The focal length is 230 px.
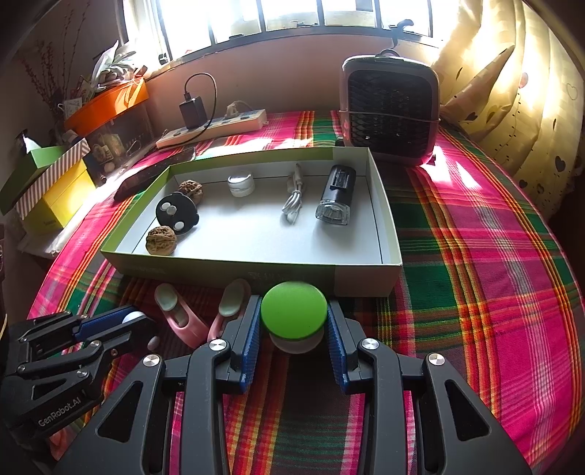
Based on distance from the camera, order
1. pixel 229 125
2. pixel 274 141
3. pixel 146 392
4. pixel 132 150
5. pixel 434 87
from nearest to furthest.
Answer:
pixel 146 392 < pixel 434 87 < pixel 274 141 < pixel 229 125 < pixel 132 150

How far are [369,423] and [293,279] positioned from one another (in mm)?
91

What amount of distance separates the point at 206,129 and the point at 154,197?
0.24 meters

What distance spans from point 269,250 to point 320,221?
4.9 cm

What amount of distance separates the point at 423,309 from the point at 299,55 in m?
0.55

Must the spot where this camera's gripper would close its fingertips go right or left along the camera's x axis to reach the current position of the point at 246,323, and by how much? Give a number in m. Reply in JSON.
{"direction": "left", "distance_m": 0.020}

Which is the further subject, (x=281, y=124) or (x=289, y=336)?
(x=281, y=124)

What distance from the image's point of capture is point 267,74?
0.43 meters

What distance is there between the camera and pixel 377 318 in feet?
0.41

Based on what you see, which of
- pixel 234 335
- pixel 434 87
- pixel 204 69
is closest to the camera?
pixel 234 335

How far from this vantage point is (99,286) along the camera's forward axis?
6.79 inches

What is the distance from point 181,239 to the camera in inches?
7.72

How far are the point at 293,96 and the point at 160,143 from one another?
0.33 meters

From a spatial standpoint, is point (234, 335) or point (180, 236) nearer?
point (234, 335)

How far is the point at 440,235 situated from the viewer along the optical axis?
16.1cm

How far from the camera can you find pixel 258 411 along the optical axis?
0.10 metres

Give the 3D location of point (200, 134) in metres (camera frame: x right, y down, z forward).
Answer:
(-0.181, -0.222, 0.386)

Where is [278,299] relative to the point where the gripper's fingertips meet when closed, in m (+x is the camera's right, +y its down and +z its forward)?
(-0.007, -0.010, -0.020)

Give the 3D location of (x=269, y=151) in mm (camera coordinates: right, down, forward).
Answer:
(-22, -97, 220)

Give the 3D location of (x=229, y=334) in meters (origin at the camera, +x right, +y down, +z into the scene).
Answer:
(-0.026, 0.038, 0.088)

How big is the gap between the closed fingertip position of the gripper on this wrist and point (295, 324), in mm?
30

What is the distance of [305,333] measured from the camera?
0.316 ft

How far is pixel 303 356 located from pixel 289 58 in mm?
570

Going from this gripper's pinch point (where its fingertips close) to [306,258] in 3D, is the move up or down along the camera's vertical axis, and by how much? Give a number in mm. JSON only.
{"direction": "up", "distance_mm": 27}

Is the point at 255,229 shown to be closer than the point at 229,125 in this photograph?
Yes

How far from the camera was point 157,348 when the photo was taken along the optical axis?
0.418 ft

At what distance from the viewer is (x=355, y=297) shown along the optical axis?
138 millimetres
